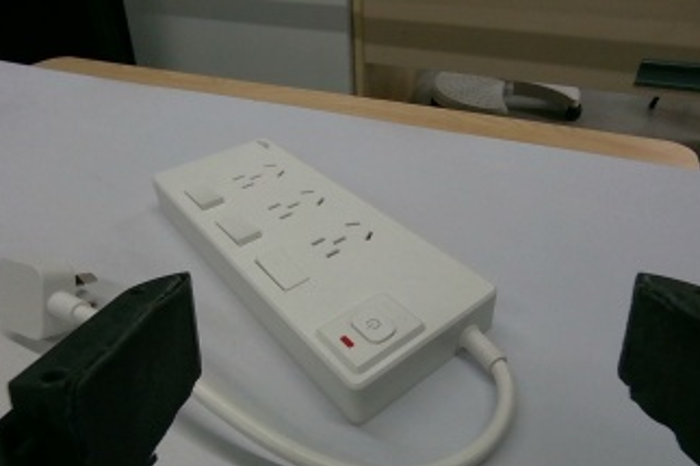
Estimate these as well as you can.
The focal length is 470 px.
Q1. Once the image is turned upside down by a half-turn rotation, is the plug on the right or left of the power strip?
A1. right

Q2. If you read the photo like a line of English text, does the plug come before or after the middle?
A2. before

